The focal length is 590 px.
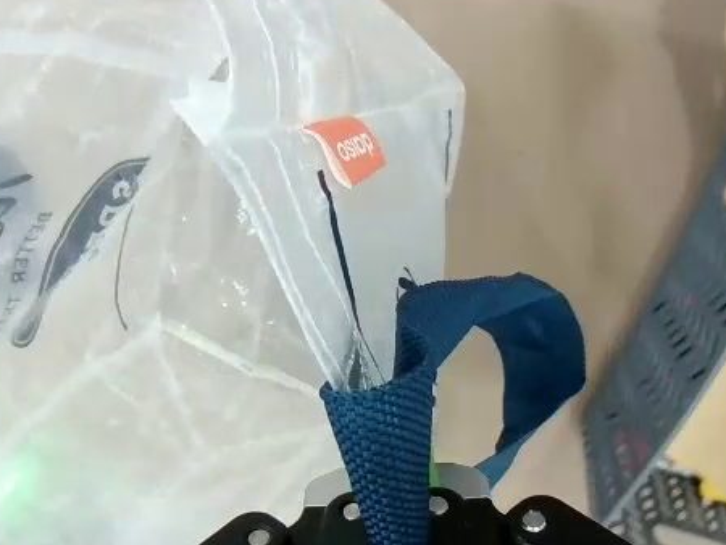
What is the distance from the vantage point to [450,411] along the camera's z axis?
0.40 meters

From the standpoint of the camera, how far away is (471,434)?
1.312ft

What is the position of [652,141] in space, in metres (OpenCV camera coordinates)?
(0.180, -0.083, 0.328)

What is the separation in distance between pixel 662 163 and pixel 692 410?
15.5 cm

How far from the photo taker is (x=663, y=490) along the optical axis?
1.293 ft

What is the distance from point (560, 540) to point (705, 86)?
13.03 inches

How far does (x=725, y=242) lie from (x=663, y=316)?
65 mm

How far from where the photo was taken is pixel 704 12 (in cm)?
29.8

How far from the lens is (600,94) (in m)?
0.33

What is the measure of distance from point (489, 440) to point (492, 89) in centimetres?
23.9

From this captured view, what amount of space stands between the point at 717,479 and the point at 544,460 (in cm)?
15.1

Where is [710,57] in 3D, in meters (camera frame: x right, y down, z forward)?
(0.218, -0.137, 0.306)

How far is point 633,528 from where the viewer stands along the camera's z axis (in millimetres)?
379

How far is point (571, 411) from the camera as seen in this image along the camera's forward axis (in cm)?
38.5

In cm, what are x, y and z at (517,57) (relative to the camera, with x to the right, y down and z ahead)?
(9.3, -13.0, 32.8)

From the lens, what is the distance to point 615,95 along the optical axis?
0.33 meters

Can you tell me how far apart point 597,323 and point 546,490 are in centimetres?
13.6

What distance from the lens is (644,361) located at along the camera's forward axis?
0.33 meters
